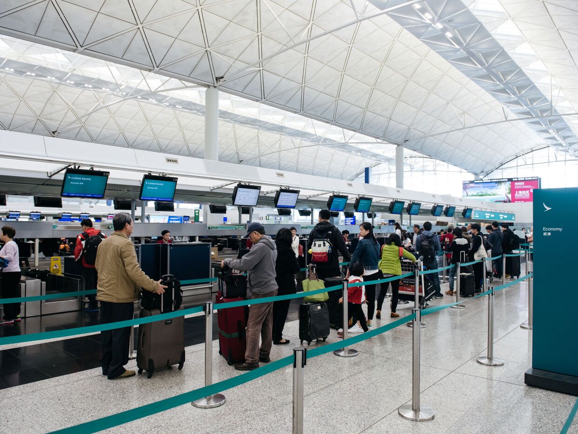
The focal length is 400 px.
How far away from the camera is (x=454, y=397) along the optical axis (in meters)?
4.20

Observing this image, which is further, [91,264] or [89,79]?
[89,79]

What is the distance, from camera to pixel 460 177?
163 feet

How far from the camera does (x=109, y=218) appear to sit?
2831 cm

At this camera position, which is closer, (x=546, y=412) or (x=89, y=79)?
(x=546, y=412)

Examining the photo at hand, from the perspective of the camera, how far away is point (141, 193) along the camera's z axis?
10.2 metres

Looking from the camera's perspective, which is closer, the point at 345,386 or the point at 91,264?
the point at 345,386

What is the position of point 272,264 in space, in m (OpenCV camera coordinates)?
(-0.23, 0.64, 5.42)

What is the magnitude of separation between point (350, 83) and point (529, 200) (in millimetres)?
25863

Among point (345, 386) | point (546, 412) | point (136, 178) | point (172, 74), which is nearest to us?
point (546, 412)

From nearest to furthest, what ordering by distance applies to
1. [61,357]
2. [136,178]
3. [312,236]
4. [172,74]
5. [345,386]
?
[345,386], [61,357], [312,236], [136,178], [172,74]

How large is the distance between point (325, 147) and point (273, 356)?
39332mm

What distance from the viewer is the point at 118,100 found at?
25.7 metres

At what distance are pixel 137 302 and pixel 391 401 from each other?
25.6 ft

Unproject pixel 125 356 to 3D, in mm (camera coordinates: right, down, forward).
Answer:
(-1970, 1683, 4857)

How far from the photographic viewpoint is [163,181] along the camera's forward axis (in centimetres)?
1051

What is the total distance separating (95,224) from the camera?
16.3 meters

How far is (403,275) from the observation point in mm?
6879

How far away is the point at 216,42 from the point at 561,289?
14.5 meters

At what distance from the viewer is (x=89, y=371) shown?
5.07 meters

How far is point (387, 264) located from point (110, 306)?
16.9 ft

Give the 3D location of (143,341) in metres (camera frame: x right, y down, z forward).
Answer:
(-1.76, 1.51, 4.87)

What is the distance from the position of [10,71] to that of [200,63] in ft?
40.1
